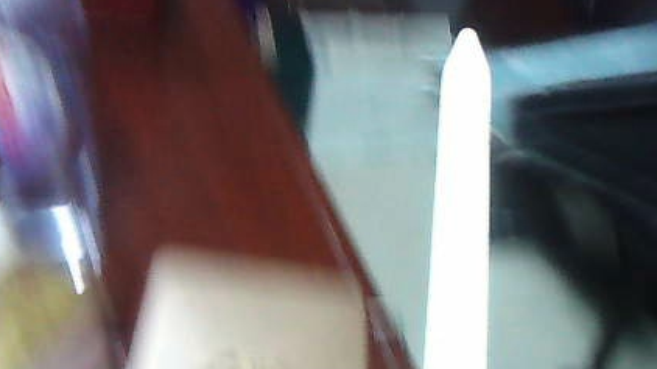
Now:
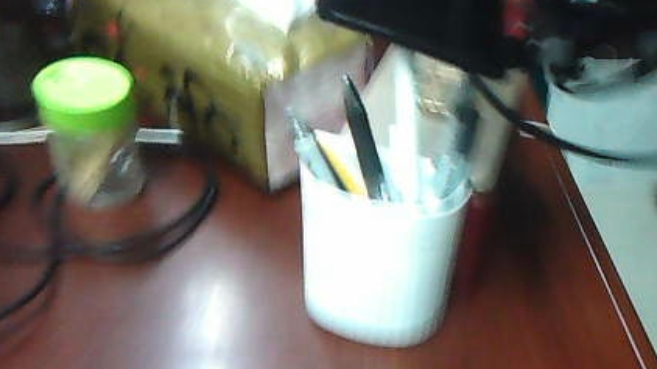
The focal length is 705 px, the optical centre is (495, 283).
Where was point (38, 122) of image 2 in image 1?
out of view
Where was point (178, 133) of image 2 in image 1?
out of view
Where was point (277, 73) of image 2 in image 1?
out of view
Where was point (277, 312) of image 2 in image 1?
out of view
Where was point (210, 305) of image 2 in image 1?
out of view
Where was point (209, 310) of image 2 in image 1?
out of view
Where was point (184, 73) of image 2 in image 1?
out of view
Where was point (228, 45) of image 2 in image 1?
out of view
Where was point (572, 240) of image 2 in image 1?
out of view
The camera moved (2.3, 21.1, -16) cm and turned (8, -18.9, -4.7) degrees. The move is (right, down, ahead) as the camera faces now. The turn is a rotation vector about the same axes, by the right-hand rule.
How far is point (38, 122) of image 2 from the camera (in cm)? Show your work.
Match in image 1: out of view, so can't triangulate
Estimated depth ≈ 50.4 cm
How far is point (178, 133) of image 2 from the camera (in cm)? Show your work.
Match in image 1: out of view, so can't triangulate
Estimated depth ≈ 51.4 cm
